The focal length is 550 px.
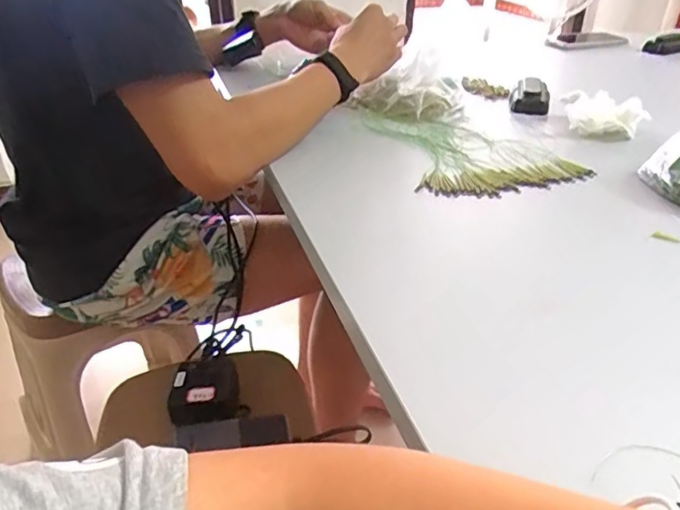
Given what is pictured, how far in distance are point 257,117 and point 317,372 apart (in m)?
0.563

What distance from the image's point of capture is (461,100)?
75.7 cm

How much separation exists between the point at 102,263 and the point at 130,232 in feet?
0.270

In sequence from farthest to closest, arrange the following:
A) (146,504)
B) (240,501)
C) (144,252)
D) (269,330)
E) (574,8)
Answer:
(574,8) → (269,330) → (144,252) → (240,501) → (146,504)

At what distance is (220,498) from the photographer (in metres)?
0.216

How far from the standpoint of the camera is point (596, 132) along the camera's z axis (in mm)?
676

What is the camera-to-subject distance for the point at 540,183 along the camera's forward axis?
56.8 cm

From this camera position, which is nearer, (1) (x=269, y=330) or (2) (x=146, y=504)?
(2) (x=146, y=504)

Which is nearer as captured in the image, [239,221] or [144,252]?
[144,252]

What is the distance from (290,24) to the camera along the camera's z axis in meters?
0.937

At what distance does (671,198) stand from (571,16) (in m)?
2.017

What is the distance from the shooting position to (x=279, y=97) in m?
0.616

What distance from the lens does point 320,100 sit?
682mm

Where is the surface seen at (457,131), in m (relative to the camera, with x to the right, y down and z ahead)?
(0.150, -0.158, 0.700)

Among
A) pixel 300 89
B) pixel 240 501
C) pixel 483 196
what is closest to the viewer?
pixel 240 501

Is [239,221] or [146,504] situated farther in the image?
[239,221]

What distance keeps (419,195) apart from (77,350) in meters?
0.732

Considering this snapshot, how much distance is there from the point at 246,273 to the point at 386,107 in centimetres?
35.4

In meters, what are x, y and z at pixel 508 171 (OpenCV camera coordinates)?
(0.183, -0.091, 0.594)

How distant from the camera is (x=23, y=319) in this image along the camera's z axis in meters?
0.950

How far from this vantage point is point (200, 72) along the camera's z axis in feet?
1.841

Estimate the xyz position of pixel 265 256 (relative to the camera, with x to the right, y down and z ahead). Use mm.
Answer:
(-124, 3, 913)

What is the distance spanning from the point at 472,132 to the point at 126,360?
1.177 metres
